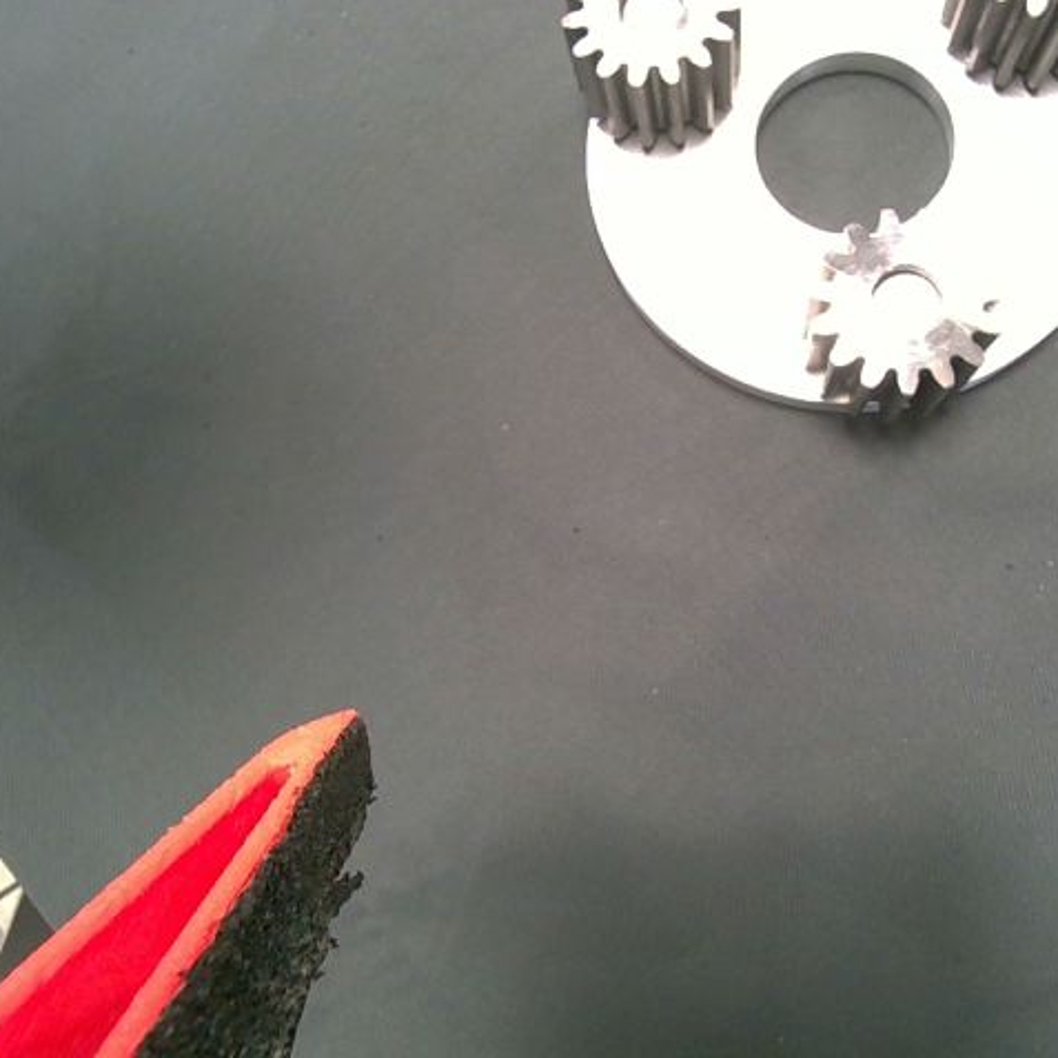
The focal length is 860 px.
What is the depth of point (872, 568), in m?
0.21
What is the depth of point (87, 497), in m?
0.23
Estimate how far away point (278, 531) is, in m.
0.23
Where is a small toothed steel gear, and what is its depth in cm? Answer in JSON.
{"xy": [879, 369], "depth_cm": 18.7}
